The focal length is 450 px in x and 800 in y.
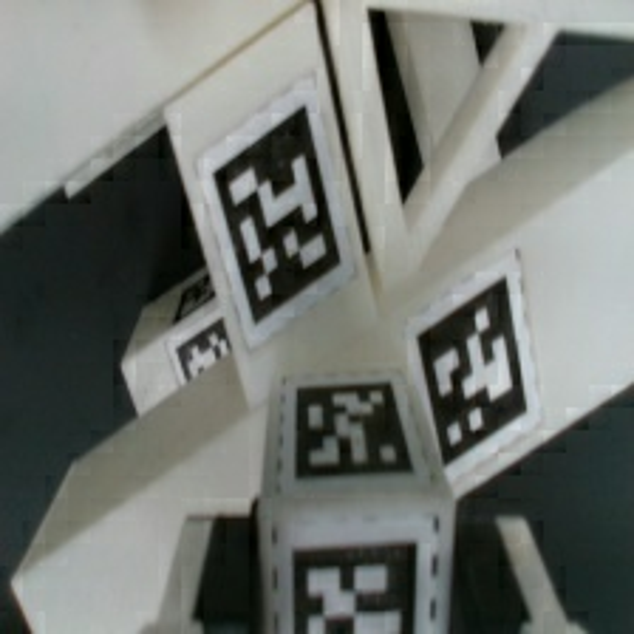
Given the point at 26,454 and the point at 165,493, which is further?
the point at 26,454

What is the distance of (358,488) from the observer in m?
0.067

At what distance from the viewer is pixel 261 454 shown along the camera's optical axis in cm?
10.3

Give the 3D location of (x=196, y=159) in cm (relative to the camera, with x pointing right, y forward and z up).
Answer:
(-2.6, 9.2, 1.8)

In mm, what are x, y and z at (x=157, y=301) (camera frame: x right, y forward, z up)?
(-72, 195, 3)

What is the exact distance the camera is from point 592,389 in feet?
0.351

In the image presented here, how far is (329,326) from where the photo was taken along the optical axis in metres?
0.101

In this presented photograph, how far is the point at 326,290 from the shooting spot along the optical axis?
3.92 inches

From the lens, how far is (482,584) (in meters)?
0.068

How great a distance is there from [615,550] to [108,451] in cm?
23.8

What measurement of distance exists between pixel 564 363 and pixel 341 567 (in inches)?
2.67

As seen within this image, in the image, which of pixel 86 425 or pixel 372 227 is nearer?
pixel 372 227

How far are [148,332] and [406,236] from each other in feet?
0.381

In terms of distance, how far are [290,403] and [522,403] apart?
2.33 inches

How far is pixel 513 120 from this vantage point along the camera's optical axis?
0.188 metres

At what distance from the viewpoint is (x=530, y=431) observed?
10.8cm

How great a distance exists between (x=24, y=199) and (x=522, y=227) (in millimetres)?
105

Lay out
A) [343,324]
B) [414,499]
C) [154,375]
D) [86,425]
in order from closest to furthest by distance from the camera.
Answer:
[414,499] < [343,324] < [154,375] < [86,425]

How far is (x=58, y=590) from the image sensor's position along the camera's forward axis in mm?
107

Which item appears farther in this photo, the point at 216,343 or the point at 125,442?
the point at 216,343

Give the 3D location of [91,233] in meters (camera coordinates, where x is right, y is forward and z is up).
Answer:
(-0.097, 0.189, 0.019)

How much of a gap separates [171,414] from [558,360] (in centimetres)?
9.8

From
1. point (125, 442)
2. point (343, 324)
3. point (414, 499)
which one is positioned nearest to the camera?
point (414, 499)
